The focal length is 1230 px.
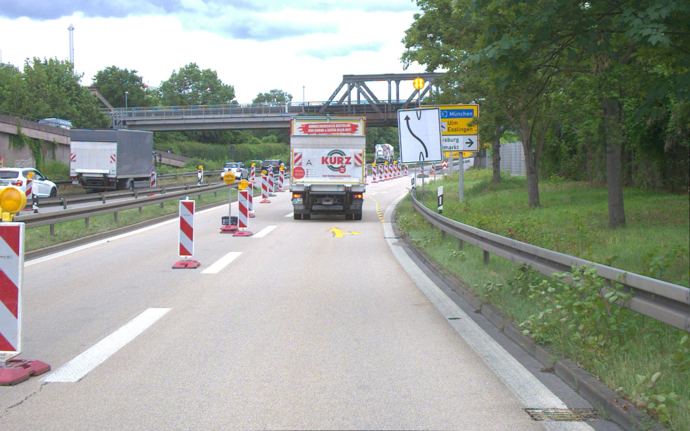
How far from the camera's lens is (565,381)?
32.9 feet

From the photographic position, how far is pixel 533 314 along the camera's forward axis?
13197 millimetres

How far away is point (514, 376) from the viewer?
34.1 feet

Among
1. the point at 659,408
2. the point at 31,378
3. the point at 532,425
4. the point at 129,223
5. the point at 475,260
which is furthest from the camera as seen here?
the point at 129,223

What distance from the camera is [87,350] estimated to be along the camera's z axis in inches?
466

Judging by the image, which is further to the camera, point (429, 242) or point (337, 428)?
point (429, 242)

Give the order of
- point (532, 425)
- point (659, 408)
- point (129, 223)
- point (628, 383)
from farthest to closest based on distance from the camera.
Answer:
1. point (129, 223)
2. point (628, 383)
3. point (532, 425)
4. point (659, 408)

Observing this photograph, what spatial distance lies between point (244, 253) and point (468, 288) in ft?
32.3

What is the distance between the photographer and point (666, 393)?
7681 mm

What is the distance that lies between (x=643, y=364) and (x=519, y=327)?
390 centimetres

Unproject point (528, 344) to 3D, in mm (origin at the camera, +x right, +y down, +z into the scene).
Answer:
(1852, 1328, 12299)

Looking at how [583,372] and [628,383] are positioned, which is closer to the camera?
[628,383]

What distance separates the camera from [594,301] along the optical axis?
11.1 meters

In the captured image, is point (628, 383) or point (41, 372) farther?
point (41, 372)

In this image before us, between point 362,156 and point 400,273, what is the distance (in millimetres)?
18666

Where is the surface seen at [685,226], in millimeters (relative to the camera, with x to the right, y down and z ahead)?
(7568, 334, 27143)

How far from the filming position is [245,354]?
38.3 feet

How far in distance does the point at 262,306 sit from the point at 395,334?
3.36m

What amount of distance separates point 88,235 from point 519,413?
23.5 metres

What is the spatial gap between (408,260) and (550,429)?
57.4 ft

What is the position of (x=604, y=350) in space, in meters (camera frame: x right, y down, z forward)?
(2.04, 1.08, 9.61)

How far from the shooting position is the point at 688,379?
869 centimetres

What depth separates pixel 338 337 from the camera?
13.1m
